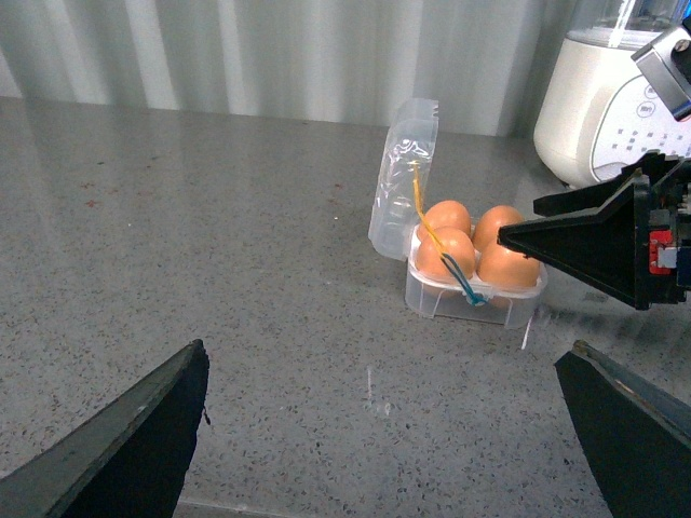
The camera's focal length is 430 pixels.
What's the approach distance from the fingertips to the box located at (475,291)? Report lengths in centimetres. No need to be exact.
About 17 centimetres, forward only.
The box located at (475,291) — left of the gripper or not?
No.
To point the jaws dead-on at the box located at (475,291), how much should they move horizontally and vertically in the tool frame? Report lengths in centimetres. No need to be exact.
Move the gripper 8 centimetres to the right and 9 centimetres down.
